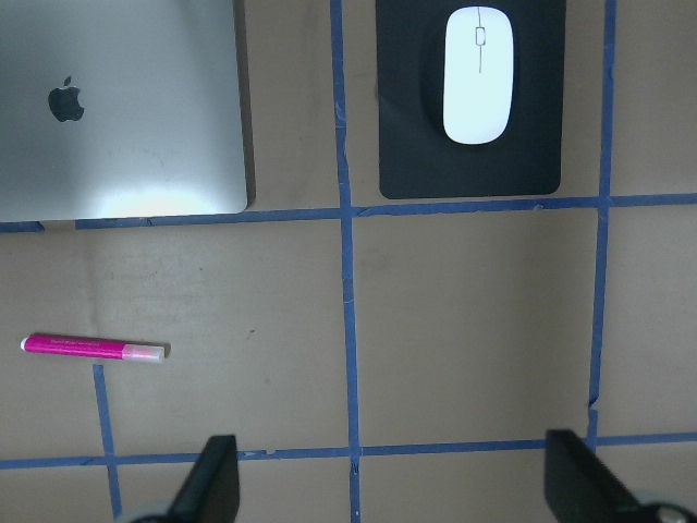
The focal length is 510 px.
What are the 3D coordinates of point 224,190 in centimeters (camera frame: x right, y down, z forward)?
(-11.4, -6.4, 45.7)

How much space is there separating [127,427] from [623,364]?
49.6 centimetres

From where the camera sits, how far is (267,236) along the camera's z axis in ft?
1.549

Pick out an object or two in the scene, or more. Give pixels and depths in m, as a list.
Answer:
- mouse (478, 74): 0.427 m
- pen (94, 349): 0.481 m

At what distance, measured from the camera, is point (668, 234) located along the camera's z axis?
47.3cm

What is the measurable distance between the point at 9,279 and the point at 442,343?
41.8cm

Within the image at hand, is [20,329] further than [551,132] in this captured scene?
Yes

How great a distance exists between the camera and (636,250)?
0.476 meters

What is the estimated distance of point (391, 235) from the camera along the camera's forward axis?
47.3 cm

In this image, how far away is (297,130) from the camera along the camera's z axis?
1.492 feet

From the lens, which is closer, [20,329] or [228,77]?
[228,77]

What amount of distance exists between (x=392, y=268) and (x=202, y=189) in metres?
0.189

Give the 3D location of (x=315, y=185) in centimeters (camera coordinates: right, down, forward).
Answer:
(-3.2, -6.9, 46.4)

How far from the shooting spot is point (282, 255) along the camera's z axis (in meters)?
0.476

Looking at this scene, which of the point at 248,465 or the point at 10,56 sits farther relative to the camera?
the point at 248,465

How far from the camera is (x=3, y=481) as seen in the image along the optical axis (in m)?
0.517

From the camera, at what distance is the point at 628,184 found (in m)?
0.465

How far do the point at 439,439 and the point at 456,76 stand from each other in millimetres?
346
